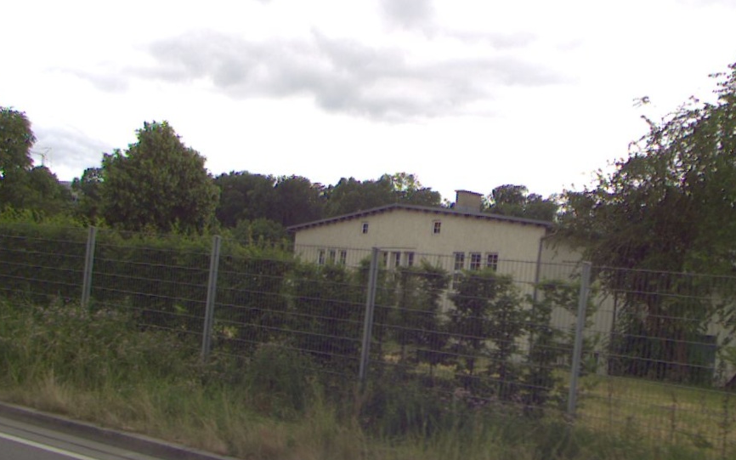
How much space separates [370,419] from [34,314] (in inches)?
270

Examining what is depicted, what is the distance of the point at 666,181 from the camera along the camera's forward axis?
2458cm

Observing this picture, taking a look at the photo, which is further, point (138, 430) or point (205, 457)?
point (138, 430)

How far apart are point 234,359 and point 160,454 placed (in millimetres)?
4522

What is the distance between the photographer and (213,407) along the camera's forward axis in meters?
9.01

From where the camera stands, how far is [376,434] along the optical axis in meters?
8.86

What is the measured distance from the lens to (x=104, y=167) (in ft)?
152

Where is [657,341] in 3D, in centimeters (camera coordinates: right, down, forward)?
(945, 347, 2668)

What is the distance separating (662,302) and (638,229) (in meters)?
2.54

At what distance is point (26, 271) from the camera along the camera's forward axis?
1528 cm

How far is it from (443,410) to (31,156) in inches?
1641

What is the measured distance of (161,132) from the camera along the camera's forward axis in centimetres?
4799

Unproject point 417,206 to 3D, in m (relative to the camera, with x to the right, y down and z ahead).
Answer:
(2.47, -1.06, 41.51)

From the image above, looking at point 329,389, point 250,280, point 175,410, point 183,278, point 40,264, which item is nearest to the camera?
point 175,410

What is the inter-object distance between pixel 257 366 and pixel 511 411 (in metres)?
3.49

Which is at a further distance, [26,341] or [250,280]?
[250,280]

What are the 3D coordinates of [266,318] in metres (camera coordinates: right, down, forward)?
(-1.42, 1.21, 11.83)

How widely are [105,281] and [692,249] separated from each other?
20.2 meters

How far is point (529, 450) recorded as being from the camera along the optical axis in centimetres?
688

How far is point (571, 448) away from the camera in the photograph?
24.9 feet

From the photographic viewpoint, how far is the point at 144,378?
10347mm

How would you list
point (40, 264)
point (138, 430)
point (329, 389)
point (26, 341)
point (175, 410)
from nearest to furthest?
point (138, 430) → point (175, 410) → point (329, 389) → point (26, 341) → point (40, 264)

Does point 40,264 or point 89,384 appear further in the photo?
point 40,264
